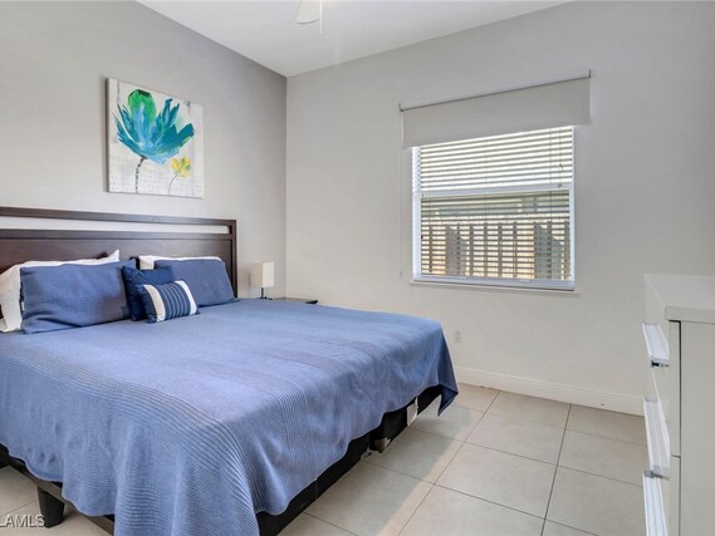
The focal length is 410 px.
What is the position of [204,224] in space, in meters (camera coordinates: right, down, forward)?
(-1.29, -0.37, 3.47)

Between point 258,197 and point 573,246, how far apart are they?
2.81 m

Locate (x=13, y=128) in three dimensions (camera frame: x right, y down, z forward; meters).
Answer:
(-1.98, -0.80, 2.37)

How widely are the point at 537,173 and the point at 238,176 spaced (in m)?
2.57

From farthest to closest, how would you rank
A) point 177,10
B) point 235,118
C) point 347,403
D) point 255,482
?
1. point 235,118
2. point 177,10
3. point 347,403
4. point 255,482

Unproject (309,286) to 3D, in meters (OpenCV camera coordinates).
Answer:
(-0.49, 0.19, 4.22)

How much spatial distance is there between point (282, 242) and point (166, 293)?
1.84 meters

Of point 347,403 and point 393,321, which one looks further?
point 393,321

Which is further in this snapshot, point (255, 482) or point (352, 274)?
point (352, 274)

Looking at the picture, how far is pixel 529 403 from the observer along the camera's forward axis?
2977mm

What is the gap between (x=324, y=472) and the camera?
1.61 metres

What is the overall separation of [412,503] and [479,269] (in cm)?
200

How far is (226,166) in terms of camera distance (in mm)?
3681

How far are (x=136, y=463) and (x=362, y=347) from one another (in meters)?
1.01

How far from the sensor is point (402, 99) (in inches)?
141

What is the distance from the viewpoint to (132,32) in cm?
293

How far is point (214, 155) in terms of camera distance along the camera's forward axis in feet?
11.7

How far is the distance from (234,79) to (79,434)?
3264mm

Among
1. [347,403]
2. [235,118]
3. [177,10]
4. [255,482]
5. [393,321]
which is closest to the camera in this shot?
[255,482]

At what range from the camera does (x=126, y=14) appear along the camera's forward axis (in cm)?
289

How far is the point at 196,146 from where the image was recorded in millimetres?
3378

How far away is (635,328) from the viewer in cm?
275
